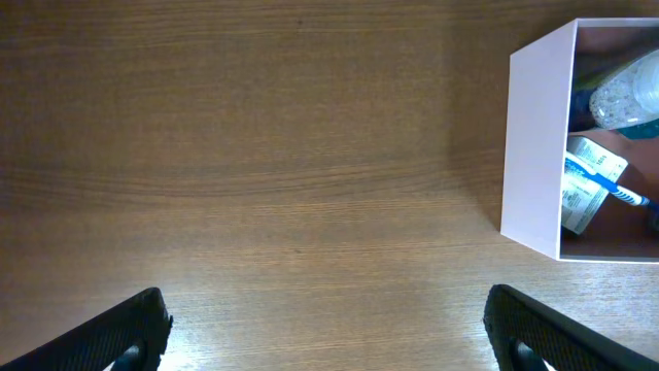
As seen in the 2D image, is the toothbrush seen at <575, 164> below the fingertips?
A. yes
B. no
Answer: B. no
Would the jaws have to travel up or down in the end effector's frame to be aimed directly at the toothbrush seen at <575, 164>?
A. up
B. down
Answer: B. down
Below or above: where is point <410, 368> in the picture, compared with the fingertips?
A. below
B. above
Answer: A. below
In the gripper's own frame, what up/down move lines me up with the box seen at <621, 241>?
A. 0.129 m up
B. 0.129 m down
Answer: B. 0.129 m down
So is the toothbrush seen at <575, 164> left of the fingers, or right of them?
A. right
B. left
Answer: A. right
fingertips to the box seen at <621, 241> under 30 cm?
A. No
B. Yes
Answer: A. No
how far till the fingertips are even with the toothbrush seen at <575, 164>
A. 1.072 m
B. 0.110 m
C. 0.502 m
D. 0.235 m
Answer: D. 0.235 m
